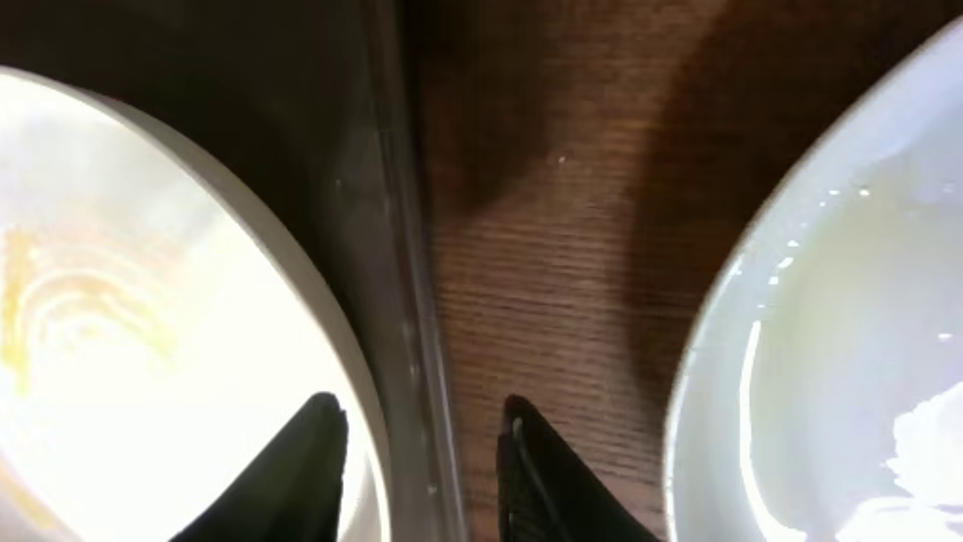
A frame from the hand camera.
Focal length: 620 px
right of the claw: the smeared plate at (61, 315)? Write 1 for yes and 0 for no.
0
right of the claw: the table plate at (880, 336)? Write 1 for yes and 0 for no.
1
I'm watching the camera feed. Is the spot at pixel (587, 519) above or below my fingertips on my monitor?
below
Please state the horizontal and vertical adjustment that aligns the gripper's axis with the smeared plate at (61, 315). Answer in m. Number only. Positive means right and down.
[-0.097, 0.028]
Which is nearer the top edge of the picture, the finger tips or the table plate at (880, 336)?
the table plate at (880, 336)
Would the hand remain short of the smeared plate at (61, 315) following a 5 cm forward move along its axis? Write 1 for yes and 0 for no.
1
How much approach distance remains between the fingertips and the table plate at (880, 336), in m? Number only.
0.008
